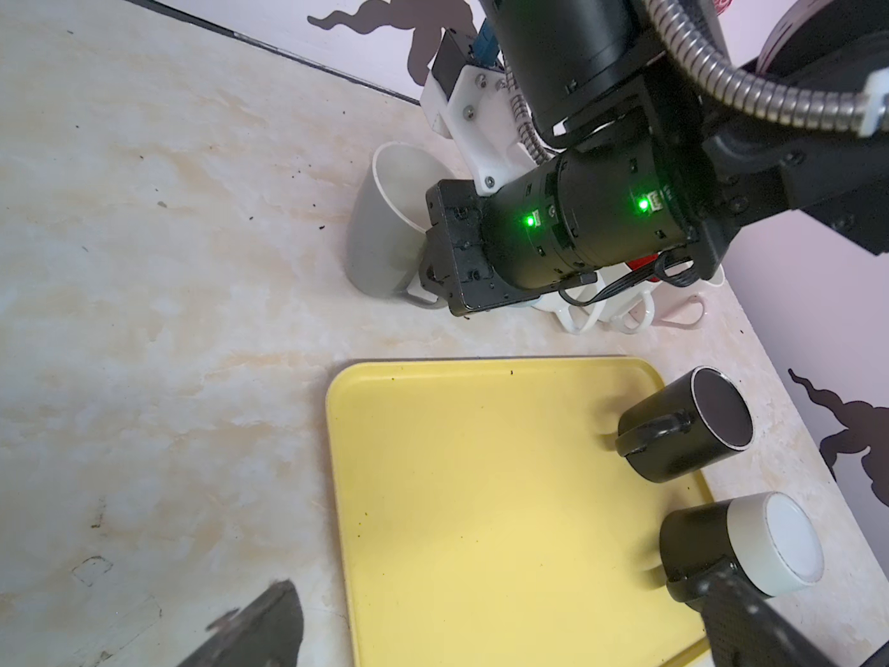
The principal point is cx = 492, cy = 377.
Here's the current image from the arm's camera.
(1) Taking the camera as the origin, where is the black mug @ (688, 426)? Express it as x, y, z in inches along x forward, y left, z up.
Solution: 14.7, -6.5, -1.9
